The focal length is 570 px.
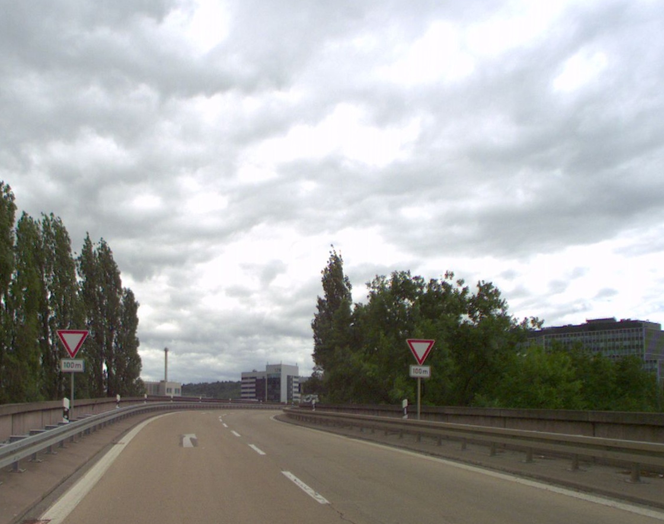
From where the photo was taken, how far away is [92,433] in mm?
16313

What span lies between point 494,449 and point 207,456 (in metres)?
6.36

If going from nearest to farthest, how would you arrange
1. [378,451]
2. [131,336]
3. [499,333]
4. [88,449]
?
1. [88,449]
2. [378,451]
3. [499,333]
4. [131,336]

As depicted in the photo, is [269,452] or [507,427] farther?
[507,427]

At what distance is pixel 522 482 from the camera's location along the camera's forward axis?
9.48 meters

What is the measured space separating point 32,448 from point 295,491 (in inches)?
172

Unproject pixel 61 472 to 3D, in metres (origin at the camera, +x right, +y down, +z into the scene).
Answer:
(-4.53, 3.42, 8.62)

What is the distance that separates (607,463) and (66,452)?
10.8 meters

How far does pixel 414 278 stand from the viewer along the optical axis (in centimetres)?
3160

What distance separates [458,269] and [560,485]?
23442mm

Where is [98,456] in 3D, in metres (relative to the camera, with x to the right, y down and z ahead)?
(-5.09, 4.10, 11.45)

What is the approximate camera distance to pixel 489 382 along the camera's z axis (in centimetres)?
3512

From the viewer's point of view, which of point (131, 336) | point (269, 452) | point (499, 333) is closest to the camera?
point (269, 452)

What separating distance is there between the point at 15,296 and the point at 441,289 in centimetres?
2998

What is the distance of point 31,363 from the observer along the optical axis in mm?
39586

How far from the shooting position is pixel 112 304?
5755 cm

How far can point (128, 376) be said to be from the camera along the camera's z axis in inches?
2146

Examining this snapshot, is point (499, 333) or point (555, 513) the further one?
point (499, 333)

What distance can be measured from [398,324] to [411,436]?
35.9ft

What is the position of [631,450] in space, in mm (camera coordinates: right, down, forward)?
(4299, 2783, 9176)

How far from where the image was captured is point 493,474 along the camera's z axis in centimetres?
1030

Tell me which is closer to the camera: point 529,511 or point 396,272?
point 529,511

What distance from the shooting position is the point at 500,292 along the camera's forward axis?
31.0 m
